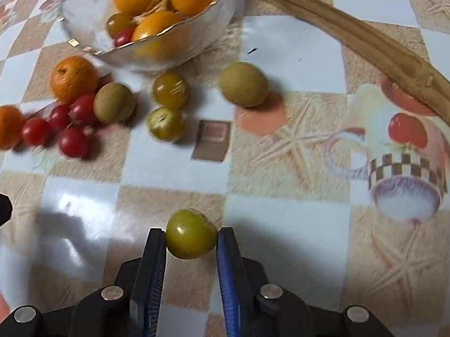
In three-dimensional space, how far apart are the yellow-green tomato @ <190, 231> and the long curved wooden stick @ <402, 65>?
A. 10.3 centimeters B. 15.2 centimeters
B
